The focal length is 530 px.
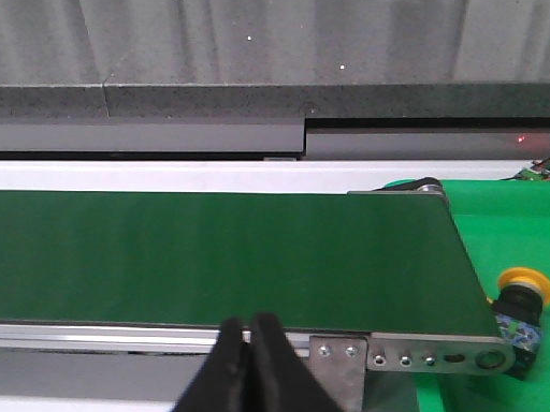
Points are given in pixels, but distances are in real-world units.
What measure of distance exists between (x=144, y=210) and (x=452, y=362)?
0.805 feet

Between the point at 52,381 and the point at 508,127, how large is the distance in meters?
0.524

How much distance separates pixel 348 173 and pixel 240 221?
0.230 metres

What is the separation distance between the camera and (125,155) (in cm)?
63.2

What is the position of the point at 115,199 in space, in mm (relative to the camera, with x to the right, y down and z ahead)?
(-131, -6, 429)

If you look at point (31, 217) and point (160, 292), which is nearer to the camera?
point (160, 292)

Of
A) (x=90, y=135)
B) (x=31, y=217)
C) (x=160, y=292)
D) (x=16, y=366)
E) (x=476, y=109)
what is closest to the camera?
(x=160, y=292)

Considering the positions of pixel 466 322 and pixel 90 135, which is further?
pixel 90 135

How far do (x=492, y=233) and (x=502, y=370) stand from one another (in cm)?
20.9

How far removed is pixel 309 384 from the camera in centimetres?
8.5

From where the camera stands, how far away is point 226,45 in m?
0.672

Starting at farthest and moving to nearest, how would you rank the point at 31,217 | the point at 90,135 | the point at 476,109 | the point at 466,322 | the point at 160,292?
the point at 90,135 > the point at 476,109 > the point at 31,217 > the point at 160,292 > the point at 466,322

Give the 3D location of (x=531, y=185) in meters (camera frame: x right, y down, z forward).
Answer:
(0.239, -0.019, 0.515)

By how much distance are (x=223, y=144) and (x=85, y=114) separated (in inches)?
6.26

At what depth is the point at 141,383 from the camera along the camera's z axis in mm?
366

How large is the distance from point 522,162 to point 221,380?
1.988ft

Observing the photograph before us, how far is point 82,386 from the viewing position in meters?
0.363

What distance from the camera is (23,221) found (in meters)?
0.404

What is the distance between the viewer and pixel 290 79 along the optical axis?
1.883 feet

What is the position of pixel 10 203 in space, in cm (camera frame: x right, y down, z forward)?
(-21.7, -0.2, 42.5)

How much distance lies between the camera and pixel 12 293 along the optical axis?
1.108 ft

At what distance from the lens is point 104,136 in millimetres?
617

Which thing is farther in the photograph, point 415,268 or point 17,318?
point 415,268
